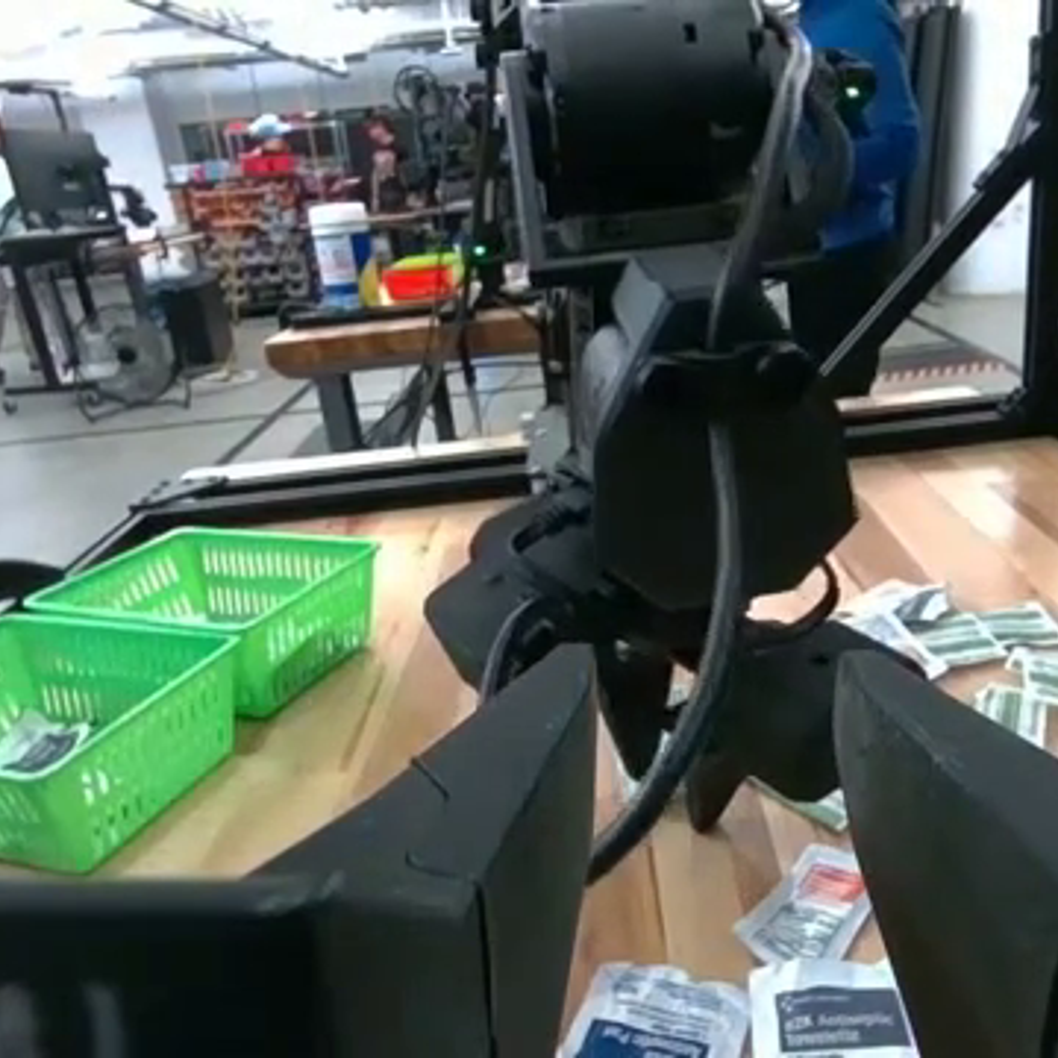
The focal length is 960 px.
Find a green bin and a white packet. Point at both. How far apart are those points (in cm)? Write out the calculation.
Green bin: at (192, 589), depth ~ 58.4 cm
White packet: at (806, 921), depth ~ 32.0 cm
Offset across the image ~ 34.7 cm
Depth offset = 58.4 - 32.0 = 26.4 cm
Straight-line distance = sqrt(offset across the image**2 + depth offset**2) = sqrt(34.7**2 + 26.4**2) = 43.6 cm
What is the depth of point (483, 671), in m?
0.28
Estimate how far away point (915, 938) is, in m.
0.08
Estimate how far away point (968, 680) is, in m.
0.45
